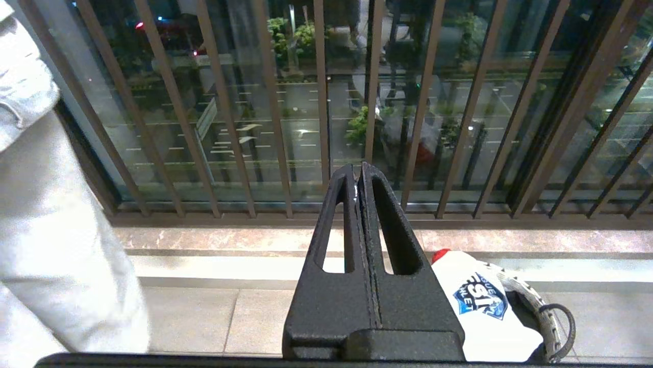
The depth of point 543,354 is 794 millimeters.
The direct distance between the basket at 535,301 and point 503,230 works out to 437 millimeters.
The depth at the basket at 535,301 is 830 millimeters.
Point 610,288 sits 1217 millimeters from the camera.
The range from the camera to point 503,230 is 1228 millimeters.
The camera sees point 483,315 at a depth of 772 millimeters.
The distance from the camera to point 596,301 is 1183 millimeters.
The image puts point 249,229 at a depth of 1241 millimeters.
